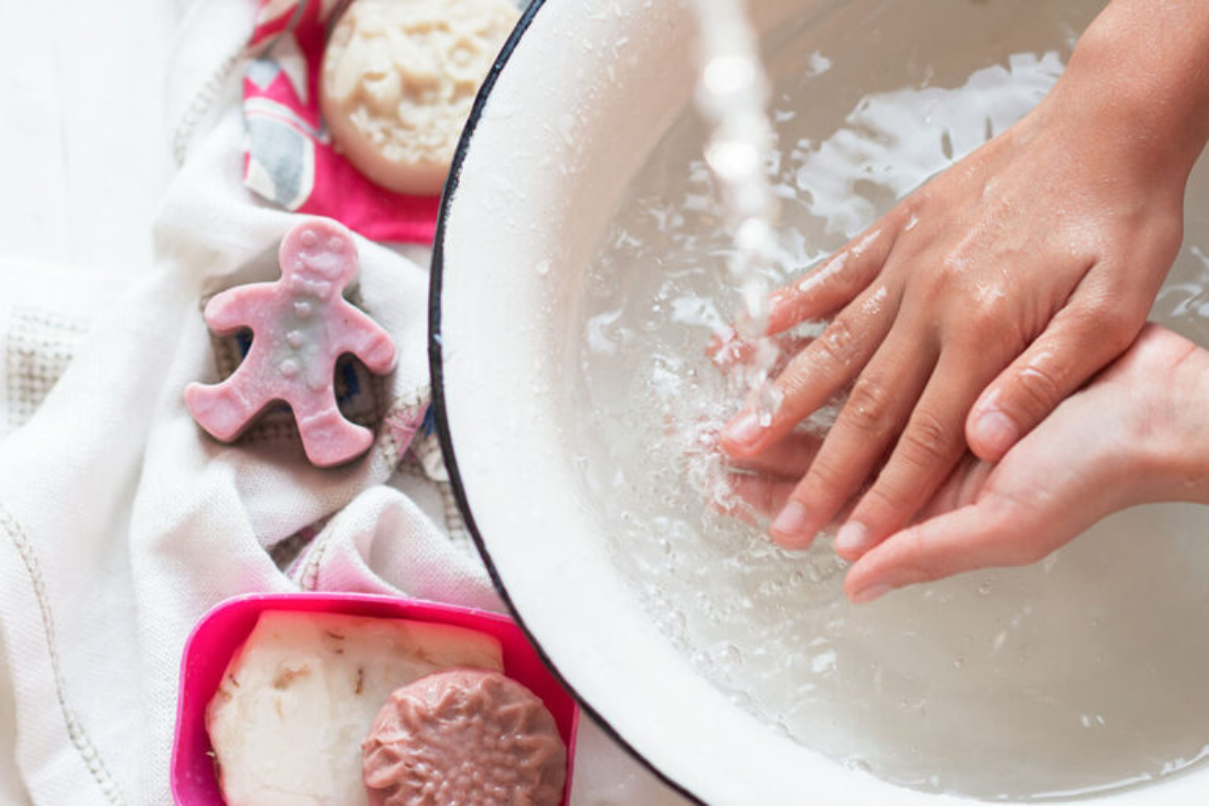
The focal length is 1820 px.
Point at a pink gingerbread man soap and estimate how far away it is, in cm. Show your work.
Pixel: (295, 345)
Edges: (232, 439), (326, 219)
Apparent size = √((326 - 232)² + (439 - 219)²) = 239 px
Physical size ≈ 7.0 cm
Distance from the camera = focal length × physical size / apparent size = 1820 × 7.0 / 239 = 53.3 cm
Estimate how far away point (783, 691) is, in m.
0.50
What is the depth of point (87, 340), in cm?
55.1
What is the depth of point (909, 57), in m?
0.53
